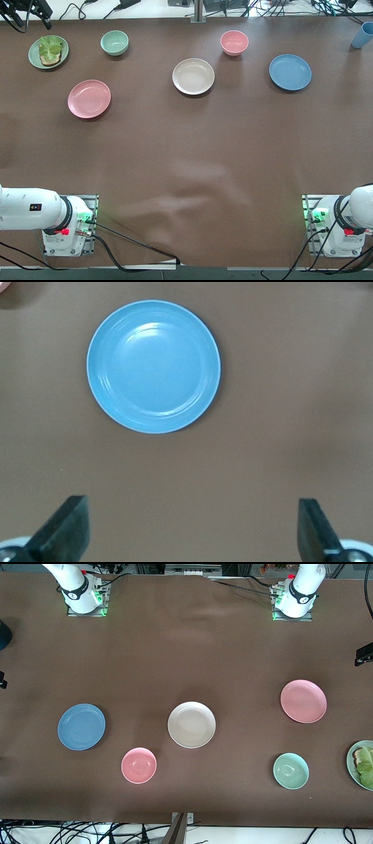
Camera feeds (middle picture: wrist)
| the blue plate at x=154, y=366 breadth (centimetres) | 20.1 |
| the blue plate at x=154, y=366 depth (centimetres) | 54.9 |
